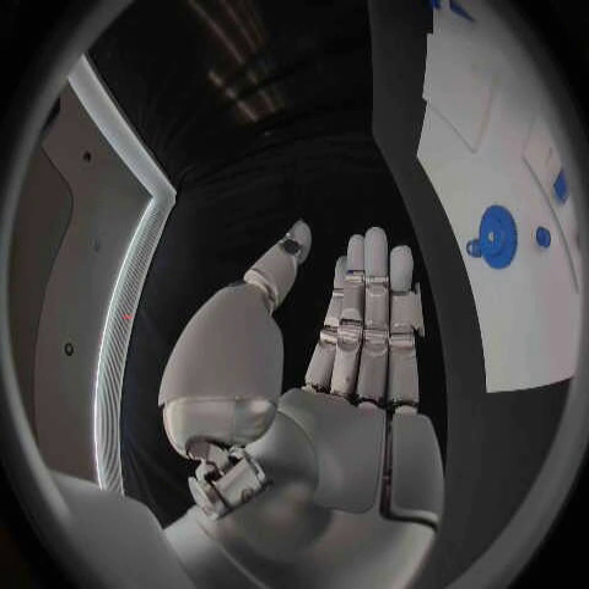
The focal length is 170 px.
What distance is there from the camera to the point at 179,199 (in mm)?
1483

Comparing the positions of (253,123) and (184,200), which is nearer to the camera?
(253,123)

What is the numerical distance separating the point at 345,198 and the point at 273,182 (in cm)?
47.5

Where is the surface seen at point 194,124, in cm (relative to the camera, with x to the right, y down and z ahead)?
(-91.4, -120.9, 102.2)

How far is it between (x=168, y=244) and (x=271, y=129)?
1219 mm

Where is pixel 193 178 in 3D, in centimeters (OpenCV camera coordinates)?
(-109.6, -97.6, 140.0)

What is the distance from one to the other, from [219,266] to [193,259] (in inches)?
12.18

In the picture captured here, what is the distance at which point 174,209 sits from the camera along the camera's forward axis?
1.460 meters

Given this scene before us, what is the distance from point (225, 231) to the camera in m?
0.977

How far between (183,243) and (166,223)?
0.666 m

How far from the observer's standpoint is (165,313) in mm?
1007

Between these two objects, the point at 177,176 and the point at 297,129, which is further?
the point at 177,176

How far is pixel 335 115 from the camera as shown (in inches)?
35.03

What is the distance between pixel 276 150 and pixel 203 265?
0.827m

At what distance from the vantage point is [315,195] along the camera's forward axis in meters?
0.800

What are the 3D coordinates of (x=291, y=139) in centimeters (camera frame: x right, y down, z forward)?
(-4.2, -88.4, 99.9)

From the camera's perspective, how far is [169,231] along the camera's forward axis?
134.5cm

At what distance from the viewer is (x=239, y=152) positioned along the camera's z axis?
117.2 centimetres

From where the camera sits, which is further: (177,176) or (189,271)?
(177,176)

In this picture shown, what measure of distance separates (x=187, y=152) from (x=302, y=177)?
134.6 cm

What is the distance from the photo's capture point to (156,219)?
140.2cm
